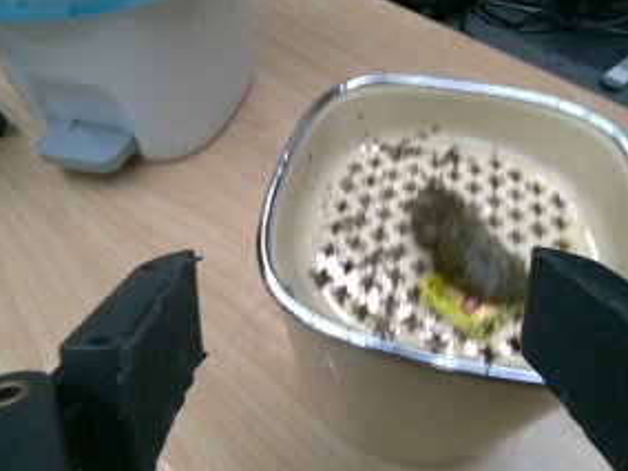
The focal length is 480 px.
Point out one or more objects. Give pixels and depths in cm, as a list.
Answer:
- perforated insert [372,231]: 20.3 cm
- yellow scrap [454,301]: 17.9 cm

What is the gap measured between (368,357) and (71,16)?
25.2 cm

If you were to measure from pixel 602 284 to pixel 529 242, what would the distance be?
0.402 ft

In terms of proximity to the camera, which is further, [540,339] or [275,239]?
[275,239]

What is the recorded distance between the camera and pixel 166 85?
331mm

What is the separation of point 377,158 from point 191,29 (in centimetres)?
17.4

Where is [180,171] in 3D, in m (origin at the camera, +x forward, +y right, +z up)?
(0.376, -0.104, 0.050)

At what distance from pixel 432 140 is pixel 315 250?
0.088 m

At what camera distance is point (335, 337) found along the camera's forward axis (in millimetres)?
147

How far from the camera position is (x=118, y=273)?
0.317 m

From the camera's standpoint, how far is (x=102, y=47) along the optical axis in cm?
29.8

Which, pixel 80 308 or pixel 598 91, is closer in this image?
pixel 80 308

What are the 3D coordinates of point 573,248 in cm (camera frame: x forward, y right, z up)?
(19.1, 10.5, -0.5)

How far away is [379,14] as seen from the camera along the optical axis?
524 millimetres

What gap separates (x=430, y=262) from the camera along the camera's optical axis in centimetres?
19.1

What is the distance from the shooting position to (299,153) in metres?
0.201

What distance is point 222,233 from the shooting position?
337mm

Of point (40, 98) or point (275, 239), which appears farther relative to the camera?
point (40, 98)
